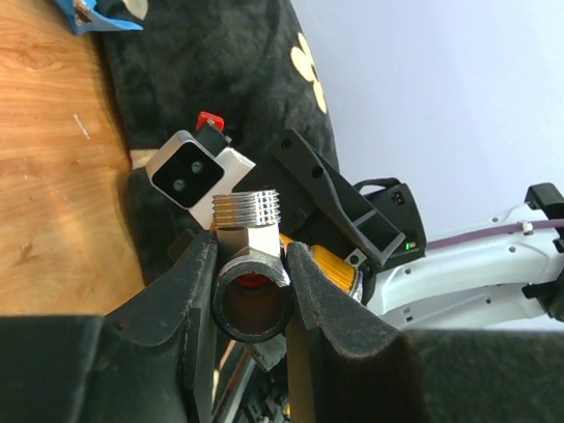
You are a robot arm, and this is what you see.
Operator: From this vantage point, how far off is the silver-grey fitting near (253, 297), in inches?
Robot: 4.7 in.
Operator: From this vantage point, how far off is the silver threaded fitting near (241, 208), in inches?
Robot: 5.0 in.
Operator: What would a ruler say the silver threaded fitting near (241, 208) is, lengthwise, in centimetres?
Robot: 1.9 cm.
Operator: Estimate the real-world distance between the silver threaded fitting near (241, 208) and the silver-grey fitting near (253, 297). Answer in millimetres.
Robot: 25 mm.
